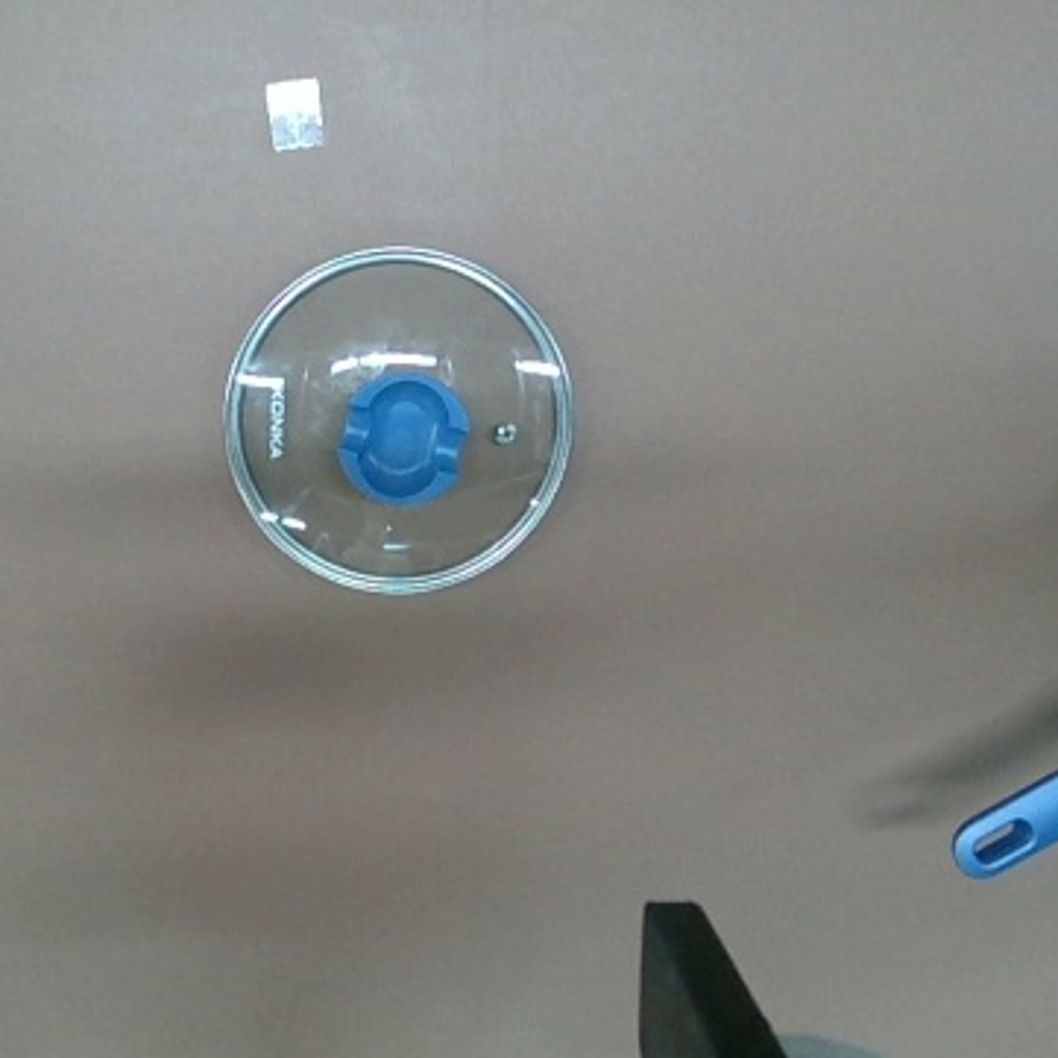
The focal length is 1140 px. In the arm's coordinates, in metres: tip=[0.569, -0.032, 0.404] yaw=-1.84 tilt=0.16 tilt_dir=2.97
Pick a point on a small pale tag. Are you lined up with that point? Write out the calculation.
Small pale tag: at (291, 112)
Spot straight below the gripper: (348, 438)
Gap right in the picture: about -0.023 m
Gap up in the picture: about 0.145 m
Picture right, in the arm's axes = (cos(yaw), sin(yaw)) = (cos(-1.84), sin(-1.84)) = (-0.266, -0.964)
Picture up, in the arm's axes = (-sin(yaw), cos(yaw)) = (0.964, -0.266)
Move = gap right * picture right + gap up * picture up = -0.023 * (-0.266, -0.964) + 0.145 * (0.964, -0.266) = (0.146, -0.016) m
Goal = tip + move = (0.569, -0.032) + (0.146, -0.016) = (0.715, -0.048) m
Length of the move = sqrt(0.146^2 + (-0.016)^2) = 0.147 m
Lined up (within 0.02 m)? 0.147 >= 0.02, so no
